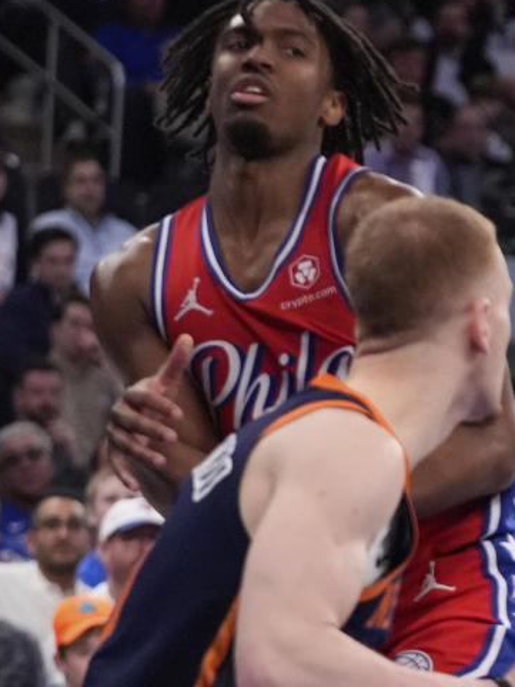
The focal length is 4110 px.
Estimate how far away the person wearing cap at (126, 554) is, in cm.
1464.1
